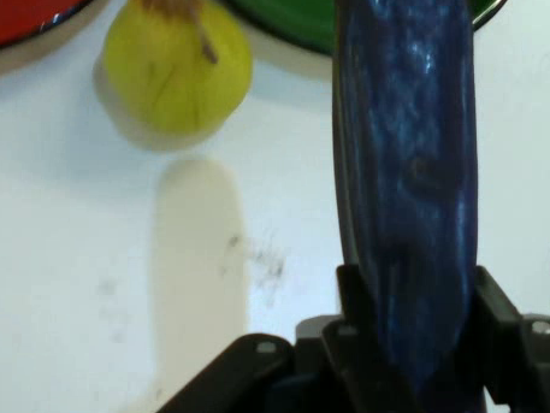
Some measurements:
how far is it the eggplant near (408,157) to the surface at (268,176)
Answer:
25.7 cm
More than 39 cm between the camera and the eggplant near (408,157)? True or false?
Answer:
False
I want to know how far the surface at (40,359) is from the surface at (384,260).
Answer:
26.3 cm
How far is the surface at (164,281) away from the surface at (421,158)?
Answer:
25.4 cm
